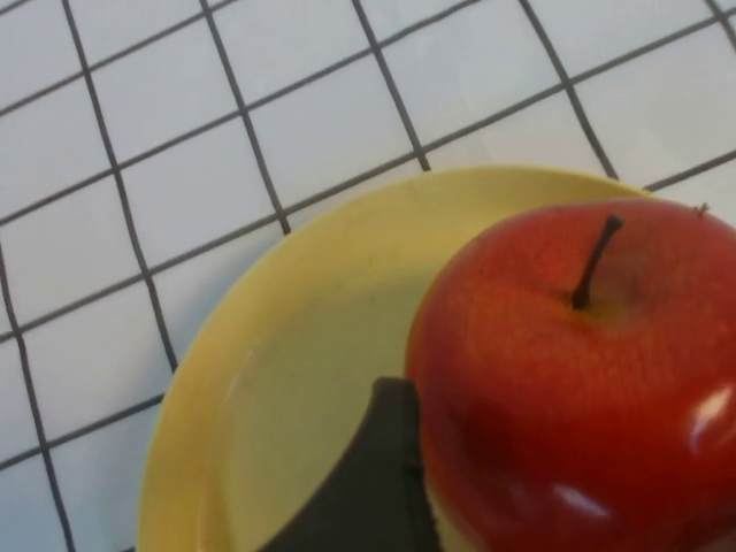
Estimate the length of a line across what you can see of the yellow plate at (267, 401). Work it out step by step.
True span ~ 14.9 cm
Opposite edges: (140, 514), (516, 167)
Span in pixels = sqrt((516 - 140)**2 + (514 - 167)**2) = 512 px
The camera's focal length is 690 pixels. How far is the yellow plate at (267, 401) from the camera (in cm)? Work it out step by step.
Distance from the camera = focal length * true span / span in pixels = 690 * 14.9 / 512 = 20.1 cm
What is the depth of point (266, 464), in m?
0.217
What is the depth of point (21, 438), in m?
0.242
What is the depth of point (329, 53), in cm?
24.9
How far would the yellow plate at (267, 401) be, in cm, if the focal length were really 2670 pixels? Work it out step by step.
Distance from the camera = focal length * true span / span in pixels = 2670 * 14.9 / 512 = 77.7 cm
